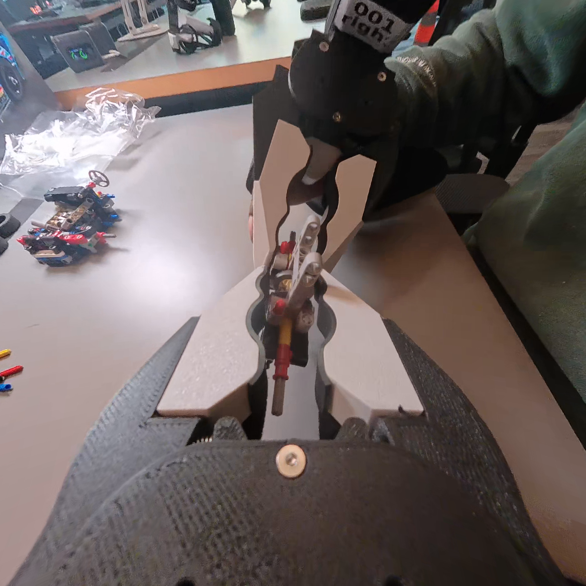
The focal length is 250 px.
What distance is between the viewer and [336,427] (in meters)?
0.167

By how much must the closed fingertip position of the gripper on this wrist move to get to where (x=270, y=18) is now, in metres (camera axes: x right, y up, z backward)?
(-0.068, 0.820, -0.595)

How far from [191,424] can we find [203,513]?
0.066ft

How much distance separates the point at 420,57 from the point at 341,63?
14.8 centimetres

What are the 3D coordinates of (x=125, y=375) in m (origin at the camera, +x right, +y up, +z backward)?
(-0.140, -0.069, -0.207)

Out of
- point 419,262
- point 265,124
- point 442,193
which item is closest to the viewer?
point 265,124

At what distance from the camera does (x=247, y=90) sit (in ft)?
1.733

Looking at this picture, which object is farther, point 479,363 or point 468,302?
point 468,302

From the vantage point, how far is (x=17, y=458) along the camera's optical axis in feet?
0.584

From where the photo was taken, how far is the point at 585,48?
199mm

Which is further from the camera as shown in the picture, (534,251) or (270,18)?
(270,18)

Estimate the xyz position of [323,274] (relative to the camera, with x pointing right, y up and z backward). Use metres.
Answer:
(0.015, 0.009, -0.123)

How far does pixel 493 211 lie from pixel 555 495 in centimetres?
21.0

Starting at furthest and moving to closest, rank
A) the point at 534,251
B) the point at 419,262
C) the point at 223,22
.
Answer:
the point at 223,22
the point at 419,262
the point at 534,251

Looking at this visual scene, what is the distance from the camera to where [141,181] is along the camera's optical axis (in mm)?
391

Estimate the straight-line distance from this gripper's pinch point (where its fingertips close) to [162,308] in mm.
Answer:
160

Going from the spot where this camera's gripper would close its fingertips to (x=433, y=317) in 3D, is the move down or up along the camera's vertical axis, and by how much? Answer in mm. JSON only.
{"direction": "down", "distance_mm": 35}

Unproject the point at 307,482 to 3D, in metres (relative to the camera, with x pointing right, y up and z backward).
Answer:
(0.003, -0.036, -0.047)

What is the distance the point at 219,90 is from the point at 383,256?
1.788 ft

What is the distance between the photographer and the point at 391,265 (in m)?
0.242

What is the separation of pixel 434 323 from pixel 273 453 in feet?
0.636

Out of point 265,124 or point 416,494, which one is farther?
point 265,124

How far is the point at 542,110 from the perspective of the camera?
0.261m

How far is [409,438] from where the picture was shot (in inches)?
2.27

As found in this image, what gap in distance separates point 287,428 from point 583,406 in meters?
0.195

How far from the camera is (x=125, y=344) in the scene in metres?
0.223

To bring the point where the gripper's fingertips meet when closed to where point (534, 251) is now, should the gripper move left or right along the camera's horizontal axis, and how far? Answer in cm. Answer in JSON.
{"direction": "right", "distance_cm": 17.5}
